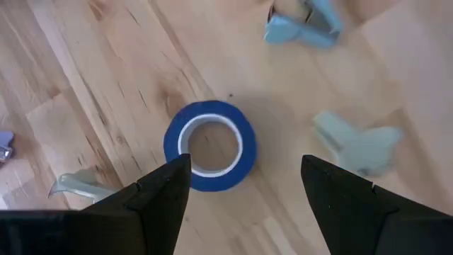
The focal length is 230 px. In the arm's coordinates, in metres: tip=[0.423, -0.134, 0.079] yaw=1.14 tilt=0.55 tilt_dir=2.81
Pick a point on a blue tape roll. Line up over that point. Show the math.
Blue tape roll: pixel (211, 144)
Spot straight below the gripper: (247, 171)
Gap right in the image ≈ -0.027 m
Gap up in the image ≈ 0.021 m
Image right, in the arm's axes = (cos(yaw), sin(yaw)) = (cos(1.14), sin(1.14)) = (0.418, 0.909)
Image up, in the arm's axes = (-sin(yaw), cos(yaw)) = (-0.909, 0.418)
Move = gap right × image right + gap up × image up = -0.027 × (0.418, 0.909) + 0.021 × (-0.909, 0.418) = (-0.030, -0.016) m
Target = tip + move = (0.423, -0.134) + (-0.030, -0.016) = (0.393, -0.150) m
Length of the move = √((-0.030)² + (-0.016)²) = 0.034 m
Lined up before moving (within 0.02 m)? 0.034 ≥ 0.02, so no
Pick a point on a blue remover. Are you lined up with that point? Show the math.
Blue remover: pixel (304, 25)
Spot straight below the gripper: (247, 171)
Gap right in the image ≈ 0.043 m
Gap up in the image ≈ 0.101 m
Image right, in the arm's axes = (cos(yaw), sin(yaw)) = (cos(1.14), sin(1.14)) = (0.418, 0.909)
Image up, in the arm's axes = (-sin(yaw), cos(yaw)) = (-0.909, 0.418)
Move = gap right × image right + gap up × image up = 0.043 × (0.418, 0.909) + 0.101 × (-0.909, 0.418) = (-0.074, 0.081) m
Target = tip + move = (0.423, -0.134) + (-0.074, 0.081) = (0.349, -0.053) m
Length of the move = √((-0.074)² + 0.081²) = 0.110 m
Lined up (within 0.02 m)? 0.110 ≥ 0.02, so no
